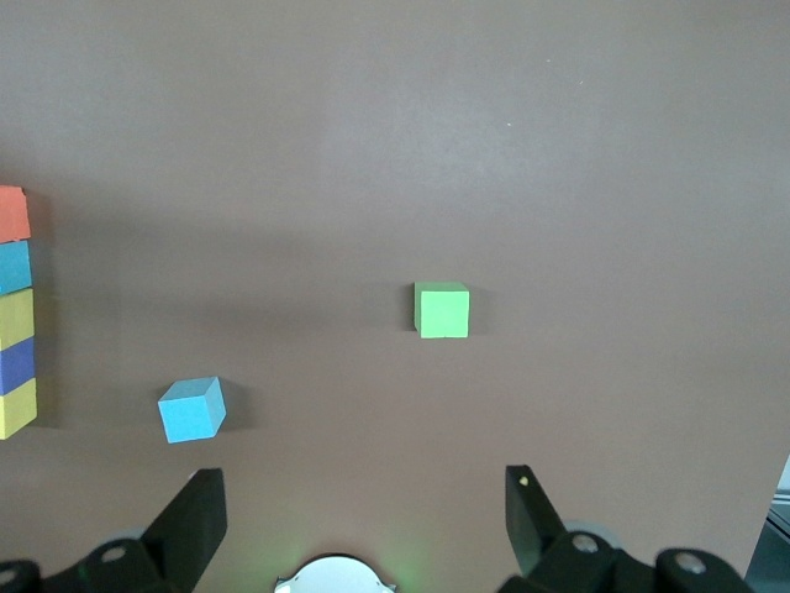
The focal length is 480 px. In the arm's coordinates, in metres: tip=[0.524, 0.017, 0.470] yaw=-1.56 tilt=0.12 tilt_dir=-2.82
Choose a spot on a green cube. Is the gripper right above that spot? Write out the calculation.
Green cube: pixel (440, 302)
Going straight down, the gripper lands at: (371, 260)
Gap right in the picture ≈ 0.082 m
Gap up in the picture ≈ -0.044 m
Picture right, in the arm's axes = (cos(yaw), sin(yaw)) = (cos(-1.56), sin(-1.56)) = (0.011, -1.000)
Picture up, in the arm's axes = (-sin(yaw), cos(yaw)) = (1.000, 0.011)
Move = gap right * picture right + gap up * picture up = 0.082 * (0.011, -1.000) + (-0.044) * (1.000, 0.011) = (-0.043, -0.082) m
Target = tip + move = (0.524, 0.017) + (-0.043, -0.082) = (0.481, -0.065) m
Distance to move = sqrt((-0.043)^2 + (-0.082)^2) = 0.093 m
Lined up (within 0.02 m)? 0.093 >= 0.02, so no
